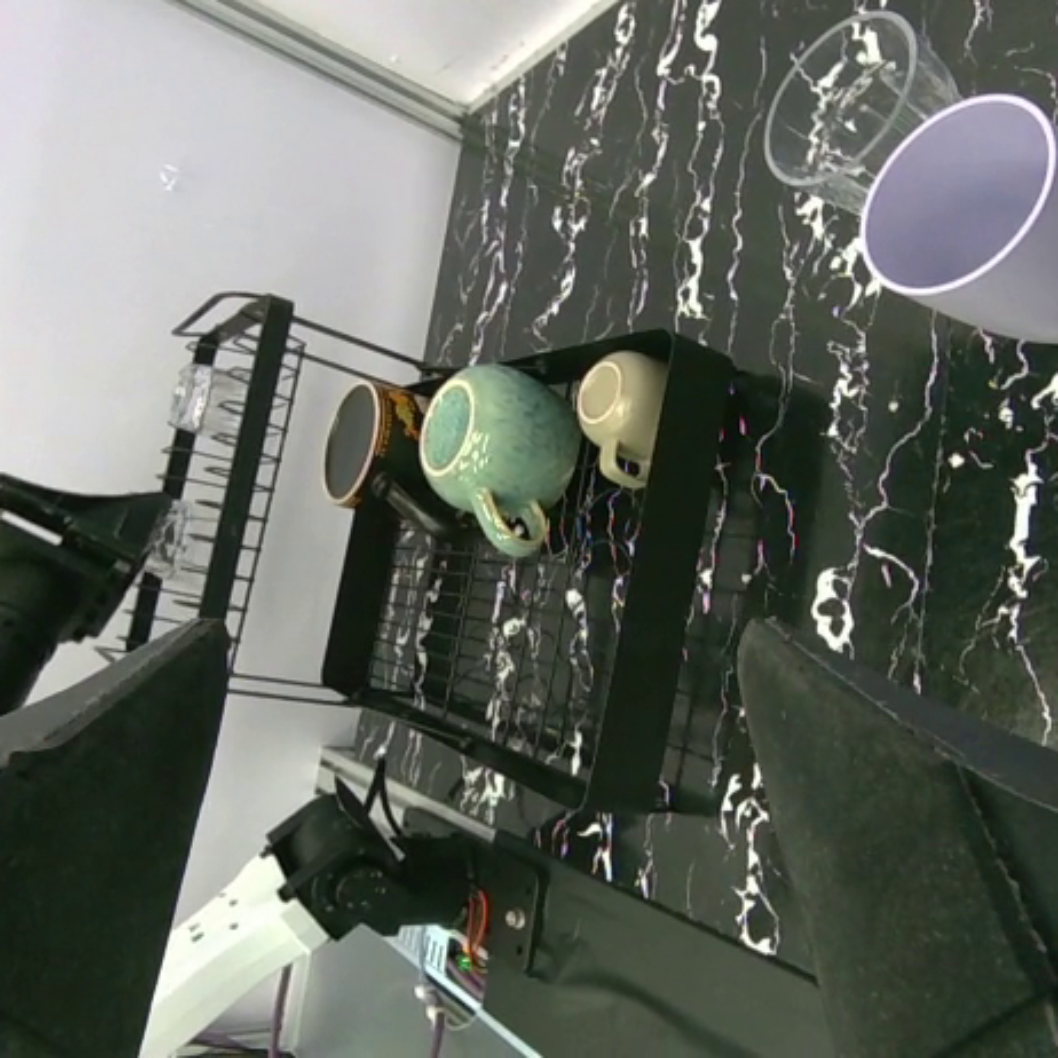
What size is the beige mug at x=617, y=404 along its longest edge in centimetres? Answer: End to end, the beige mug at x=617, y=404 spans about 7.6 centimetres.
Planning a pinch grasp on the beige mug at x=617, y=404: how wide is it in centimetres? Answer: Side to side, the width of the beige mug at x=617, y=404 is about 5.2 centimetres.
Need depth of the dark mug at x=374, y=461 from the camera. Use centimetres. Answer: The range from the camera to the dark mug at x=374, y=461 is 66.7 centimetres.
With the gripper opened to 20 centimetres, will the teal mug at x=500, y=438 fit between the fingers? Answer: Yes
